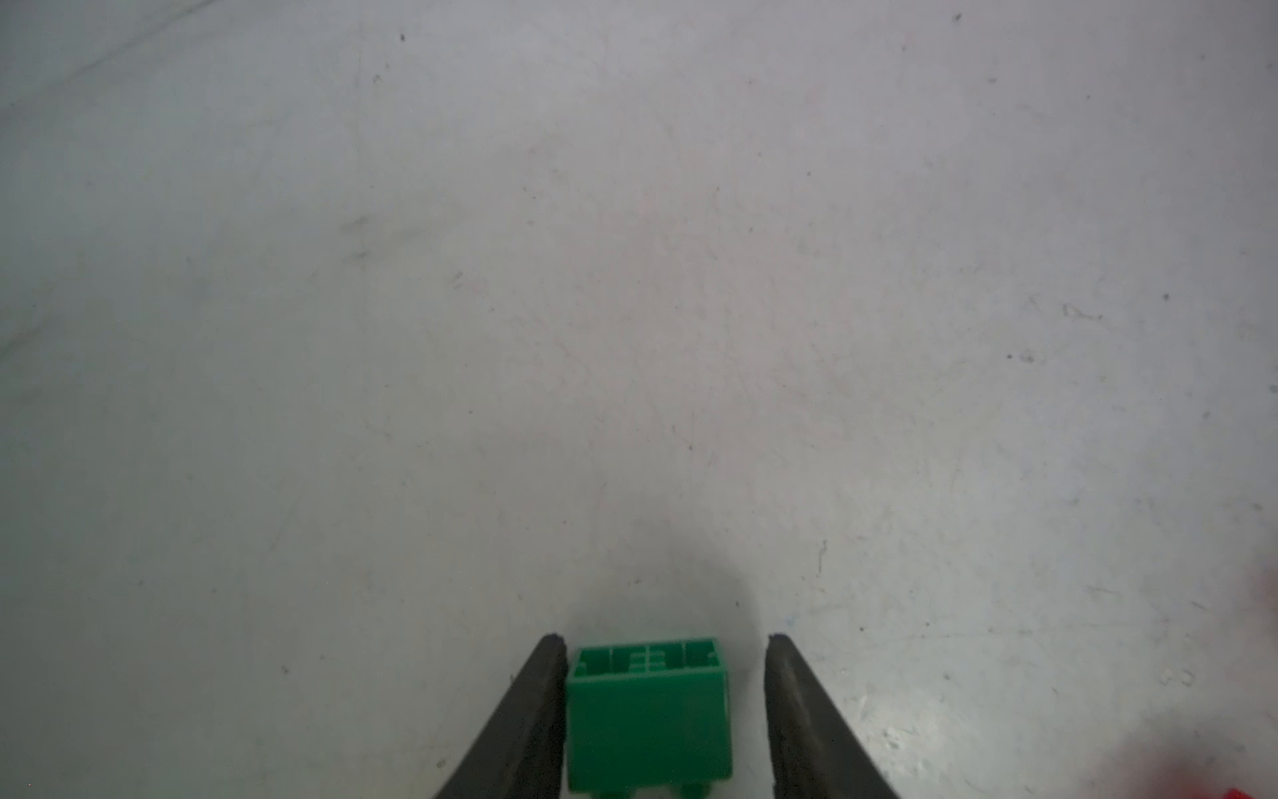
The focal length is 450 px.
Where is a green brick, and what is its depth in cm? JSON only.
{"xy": [649, 734], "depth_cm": 8.1}
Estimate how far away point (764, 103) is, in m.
0.113
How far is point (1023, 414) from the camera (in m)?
0.107
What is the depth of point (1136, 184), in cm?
11.5
